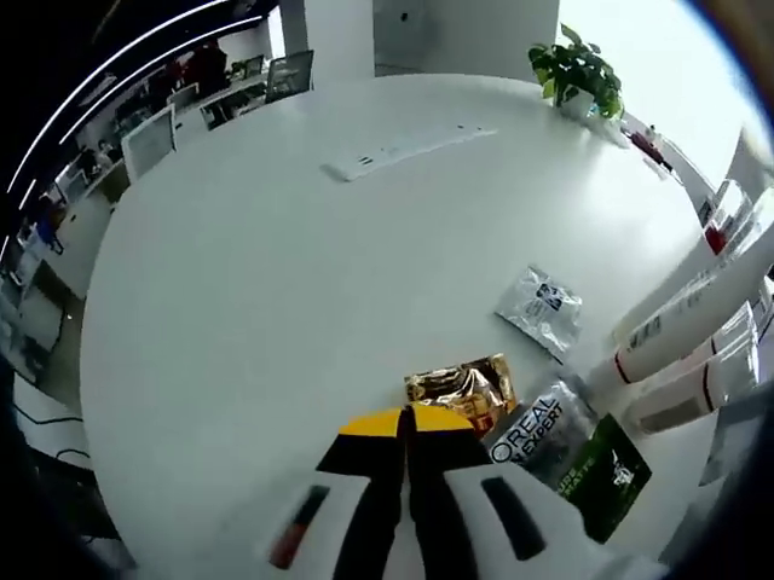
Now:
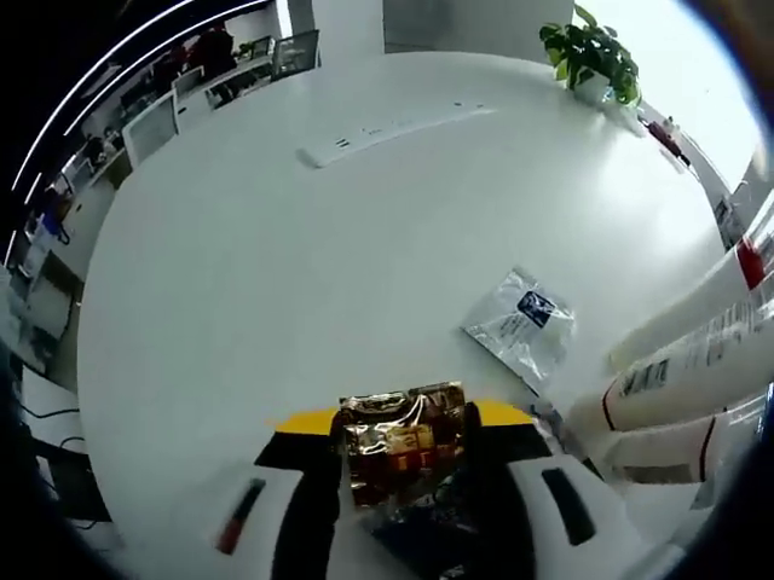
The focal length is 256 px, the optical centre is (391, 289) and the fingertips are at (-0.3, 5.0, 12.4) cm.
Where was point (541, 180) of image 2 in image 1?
[540, 193]
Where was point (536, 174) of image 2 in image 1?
[535, 188]
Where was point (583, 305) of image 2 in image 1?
[585, 295]
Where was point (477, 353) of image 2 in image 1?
[509, 332]
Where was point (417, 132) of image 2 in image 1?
[430, 152]
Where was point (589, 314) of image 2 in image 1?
[591, 303]
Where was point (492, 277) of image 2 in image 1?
[512, 272]
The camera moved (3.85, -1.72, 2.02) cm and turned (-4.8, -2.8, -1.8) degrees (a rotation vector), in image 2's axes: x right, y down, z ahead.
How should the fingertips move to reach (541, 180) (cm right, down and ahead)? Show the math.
Same point in image 1: (540, 193)
Lens distortion: too large to triangulate
Estimated depth ~ 20.7 cm
Right of the camera ~ 15.0 cm
Down from the camera ~ -10.9 cm
Offset = (right, down, depth) - fingertips = (15.0, -10.9, 20.7) - (-0.3, 5.0, 12.4) = (15.3, -15.9, 8.3) cm
Would closing now pinch that exact spot? no
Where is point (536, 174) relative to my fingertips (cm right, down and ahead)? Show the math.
Same point in image 1: (535, 188)
Lens distortion: too large to triangulate
Estimated depth ~ 21.2 cm
Right of the camera ~ 14.9 cm
Down from the camera ~ -11.8 cm
Offset = (right, down, depth) - fingertips = (14.9, -11.8, 21.2) - (-0.3, 5.0, 12.4) = (15.2, -16.8, 8.8) cm
Would closing now pinch that exact spot? no
